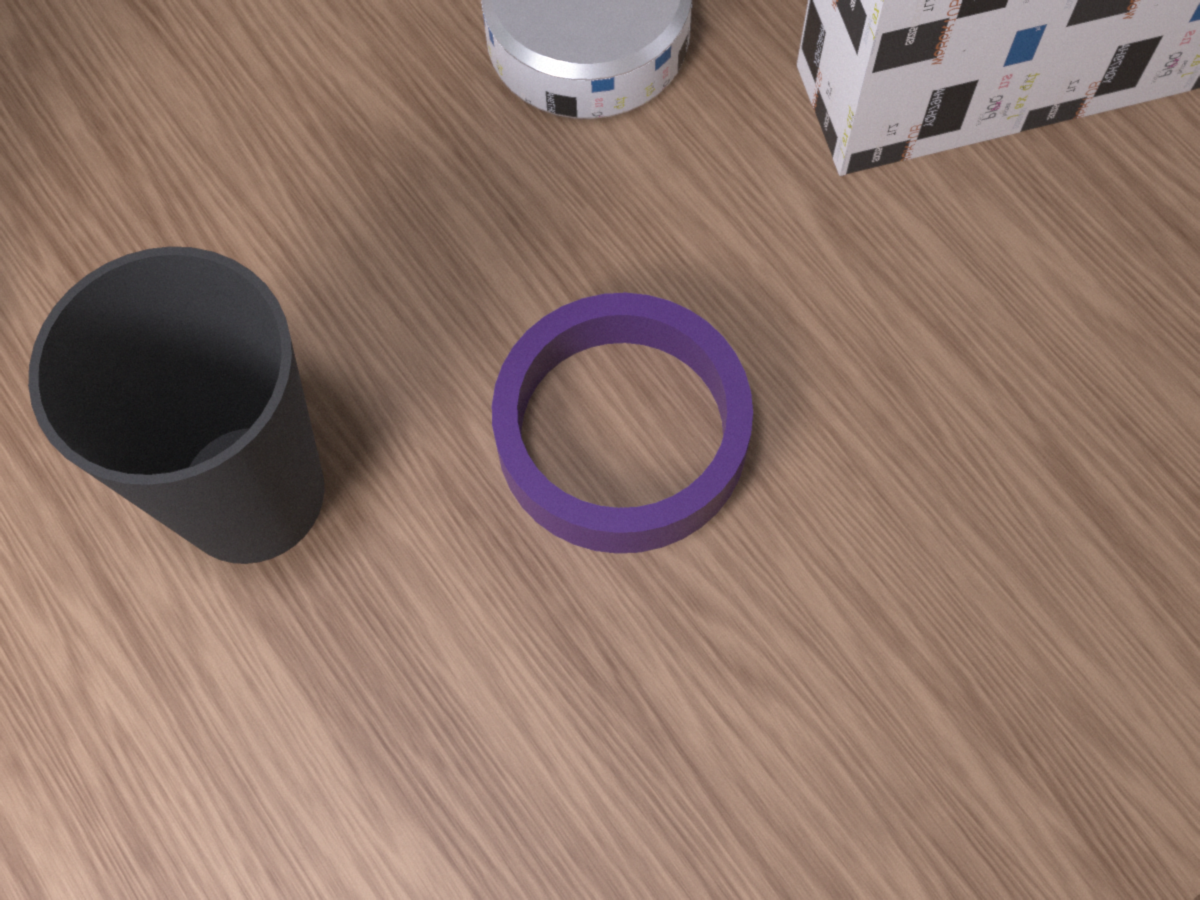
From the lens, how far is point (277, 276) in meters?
0.579

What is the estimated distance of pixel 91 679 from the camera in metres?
0.520

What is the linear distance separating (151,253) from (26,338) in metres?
0.146

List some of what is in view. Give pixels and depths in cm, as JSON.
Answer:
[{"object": "cup", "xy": [182, 398], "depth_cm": 51.9}]

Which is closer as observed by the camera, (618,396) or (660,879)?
(660,879)

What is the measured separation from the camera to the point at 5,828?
0.501 metres

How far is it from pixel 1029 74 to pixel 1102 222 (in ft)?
0.223

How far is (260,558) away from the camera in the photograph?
20.87 inches

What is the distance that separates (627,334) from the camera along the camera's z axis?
55.8cm

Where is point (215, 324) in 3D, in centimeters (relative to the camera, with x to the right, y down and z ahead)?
(-12.8, -4.2, 48.7)

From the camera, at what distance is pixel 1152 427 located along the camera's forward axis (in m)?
0.549

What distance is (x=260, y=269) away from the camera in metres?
0.580

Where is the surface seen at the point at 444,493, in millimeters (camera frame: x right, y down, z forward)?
(-58, 16, 544)

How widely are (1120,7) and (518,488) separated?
0.919 ft

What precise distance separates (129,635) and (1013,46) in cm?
38.6

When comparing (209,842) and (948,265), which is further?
(948,265)

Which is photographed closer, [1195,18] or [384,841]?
[384,841]

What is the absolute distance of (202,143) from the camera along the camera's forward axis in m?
0.602
